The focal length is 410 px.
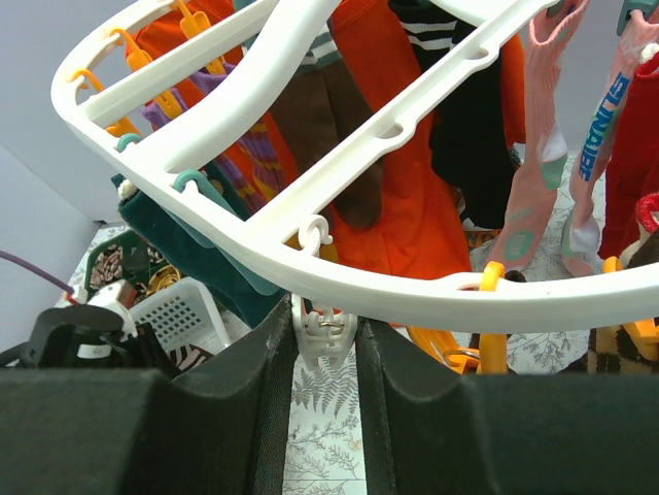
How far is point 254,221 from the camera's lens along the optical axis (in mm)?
123

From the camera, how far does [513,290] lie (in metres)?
0.099

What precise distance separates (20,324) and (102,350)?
61.9cm

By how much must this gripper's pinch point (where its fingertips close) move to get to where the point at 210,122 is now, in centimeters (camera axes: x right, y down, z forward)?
(-5.1, -7.6, 2.7)

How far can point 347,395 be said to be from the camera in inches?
21.41

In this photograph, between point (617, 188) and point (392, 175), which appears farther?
point (392, 175)

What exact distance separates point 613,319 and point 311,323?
80 millimetres

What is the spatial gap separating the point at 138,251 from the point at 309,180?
732 mm

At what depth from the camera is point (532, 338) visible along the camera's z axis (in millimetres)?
512

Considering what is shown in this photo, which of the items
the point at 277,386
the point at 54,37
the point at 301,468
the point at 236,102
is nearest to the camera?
the point at 277,386

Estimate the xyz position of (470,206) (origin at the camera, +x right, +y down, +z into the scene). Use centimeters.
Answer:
(18.3, -5.9, 52.6)

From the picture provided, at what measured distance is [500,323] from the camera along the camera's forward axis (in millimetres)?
103

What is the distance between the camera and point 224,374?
0.257 feet

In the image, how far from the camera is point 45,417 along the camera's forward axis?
0.031 metres

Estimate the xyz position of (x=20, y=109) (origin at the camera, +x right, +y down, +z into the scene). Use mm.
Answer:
(-595, -274, 769)

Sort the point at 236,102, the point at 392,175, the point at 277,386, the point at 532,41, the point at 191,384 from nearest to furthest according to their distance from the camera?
the point at 191,384, the point at 277,386, the point at 236,102, the point at 532,41, the point at 392,175

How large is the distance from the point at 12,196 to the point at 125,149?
0.899 m

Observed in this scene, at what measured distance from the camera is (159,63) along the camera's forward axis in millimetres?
228

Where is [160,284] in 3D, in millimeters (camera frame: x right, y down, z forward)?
(-288, 54, 684)

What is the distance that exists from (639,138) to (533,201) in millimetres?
180

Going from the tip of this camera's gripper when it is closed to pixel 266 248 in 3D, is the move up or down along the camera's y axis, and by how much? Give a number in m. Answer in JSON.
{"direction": "up", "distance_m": 0.020}

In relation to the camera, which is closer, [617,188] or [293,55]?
[293,55]

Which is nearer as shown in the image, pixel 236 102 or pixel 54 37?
pixel 236 102

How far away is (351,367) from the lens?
0.566 metres

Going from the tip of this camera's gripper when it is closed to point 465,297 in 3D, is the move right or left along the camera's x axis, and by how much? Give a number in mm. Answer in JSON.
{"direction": "right", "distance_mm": 35}

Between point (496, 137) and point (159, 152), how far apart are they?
38.4cm

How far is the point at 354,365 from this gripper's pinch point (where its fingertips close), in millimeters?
441
